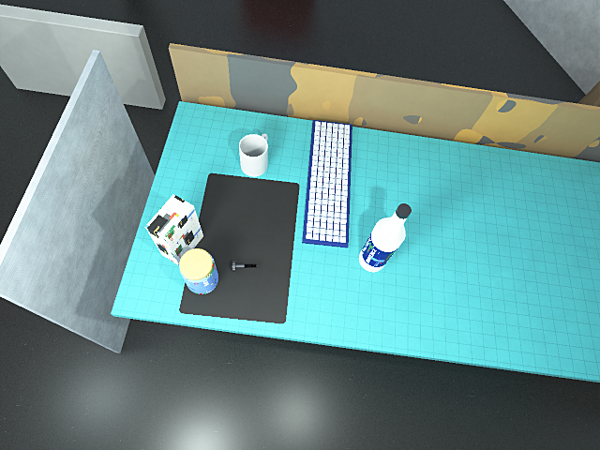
Prompt: How far into the scene is the keyboard near <328, 185>, counting from the camera in meters? Round it. Number only.
Response: 1.2

Prompt: Estimate the distance between the camera and the jar near <199, 271>. (Unit: meters) Round it. Number only.
Response: 1.0

Prompt: Report the depth value at the mug near <253, 149>. (Unit: meters) Round it. Number only.
Response: 1.3

Prompt: Which of the two, the spot at pixel <57, 97> or the bottle near <384, 240>, is further from the camera?
Response: spot at pixel <57, 97>

Prompt: how far away is the spot at pixel <340, 59> from the camera in this shot
(Unit: meters) Round it. Number only.
Response: 2.5

Prompt: At what distance from the camera does the spot at pixel <196, 277> appear in meters? Round it. Number only.
Response: 1.0

